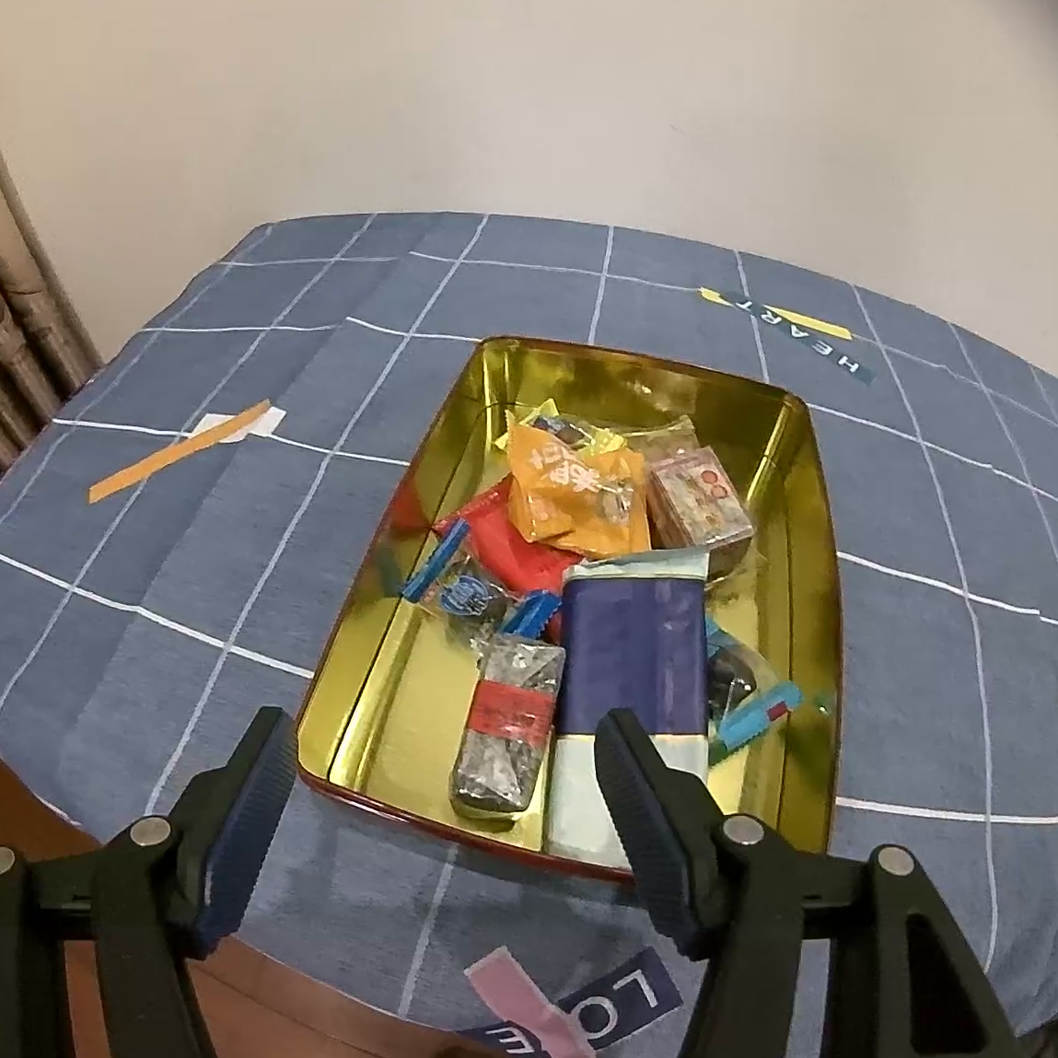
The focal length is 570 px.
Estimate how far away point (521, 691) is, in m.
0.18
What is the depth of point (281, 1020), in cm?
54.3
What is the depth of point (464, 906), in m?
0.18
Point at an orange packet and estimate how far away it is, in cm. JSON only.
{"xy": [574, 501], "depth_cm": 22.6}
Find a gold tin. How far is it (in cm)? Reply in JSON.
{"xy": [384, 709], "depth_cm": 22.3}
